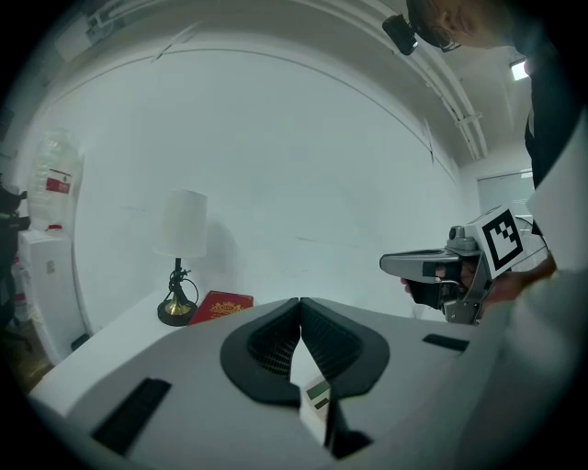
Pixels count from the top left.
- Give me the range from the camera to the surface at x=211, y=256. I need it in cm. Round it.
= 47
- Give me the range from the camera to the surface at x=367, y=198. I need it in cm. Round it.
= 67
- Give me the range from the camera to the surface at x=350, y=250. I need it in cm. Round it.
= 64
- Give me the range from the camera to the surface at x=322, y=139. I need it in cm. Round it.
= 60
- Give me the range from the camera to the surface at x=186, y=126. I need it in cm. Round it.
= 42
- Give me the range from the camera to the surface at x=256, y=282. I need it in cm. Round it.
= 52
